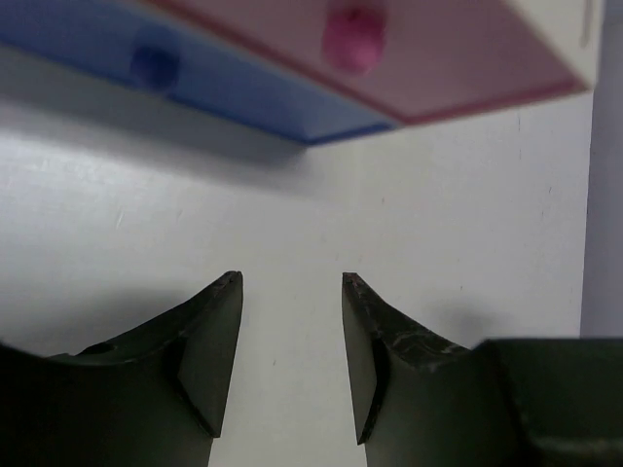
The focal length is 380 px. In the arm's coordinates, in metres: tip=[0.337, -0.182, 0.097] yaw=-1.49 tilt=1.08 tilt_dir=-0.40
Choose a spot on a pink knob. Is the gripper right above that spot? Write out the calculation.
Pink knob: pixel (353, 41)
Spot straight below the gripper: (196, 267)
Gap right in the image ≈ -0.010 m, after correcting for the viewing angle (in raw pixels, the point is right of the landing spot)
Gap up in the image ≈ 0.074 m
Image right, in the arm's axes = (cos(yaw), sin(yaw)) = (cos(-1.49), sin(-1.49)) = (0.081, -0.997)
Image up, in the arm's axes = (-sin(yaw), cos(yaw)) = (0.997, 0.081)
Move = gap right × image right + gap up × image up = -0.010 × (0.081, -0.997) + 0.074 × (0.997, 0.081) = (0.073, 0.016) m
Target = tip + move = (0.337, -0.182) + (0.073, 0.016) = (0.410, -0.166) m
Distance to move = √(0.073² + 0.016²) = 0.075 m
Lined up (within 0.02 m)? 0.075 ≥ 0.02, so no
